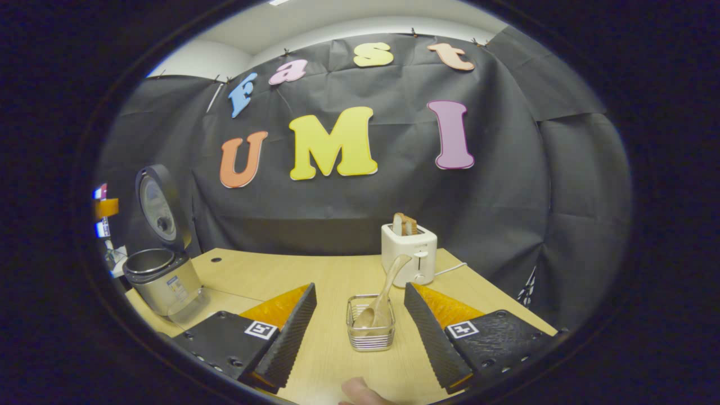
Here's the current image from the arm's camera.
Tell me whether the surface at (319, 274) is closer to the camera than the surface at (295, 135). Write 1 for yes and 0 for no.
1
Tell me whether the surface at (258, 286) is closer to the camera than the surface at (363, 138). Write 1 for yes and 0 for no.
1
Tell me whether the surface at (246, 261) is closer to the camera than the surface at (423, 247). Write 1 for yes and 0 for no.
0
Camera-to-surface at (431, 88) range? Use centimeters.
52.3 centimetres
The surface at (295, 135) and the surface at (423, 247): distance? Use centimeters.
68.5 centimetres
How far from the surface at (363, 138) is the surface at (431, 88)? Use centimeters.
39.7 centimetres
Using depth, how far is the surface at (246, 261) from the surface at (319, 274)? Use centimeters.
35.4 centimetres
